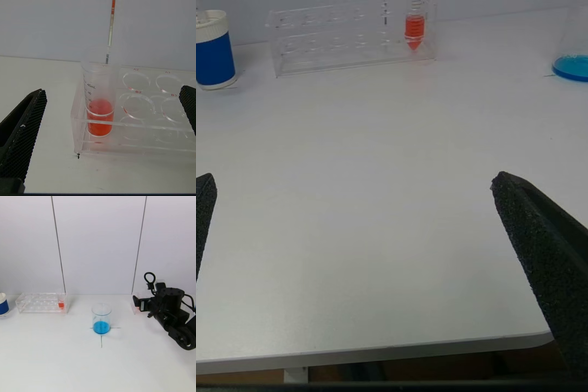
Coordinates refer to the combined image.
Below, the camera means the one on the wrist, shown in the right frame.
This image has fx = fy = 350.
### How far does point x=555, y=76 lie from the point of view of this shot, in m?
about 0.478 m

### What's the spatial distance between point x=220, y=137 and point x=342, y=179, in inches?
about 6.8 in

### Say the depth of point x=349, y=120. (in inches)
about 16.0 in

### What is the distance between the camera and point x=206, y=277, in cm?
about 24.2 cm

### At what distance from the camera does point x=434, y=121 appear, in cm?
about 40.3 cm

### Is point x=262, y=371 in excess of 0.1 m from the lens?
yes

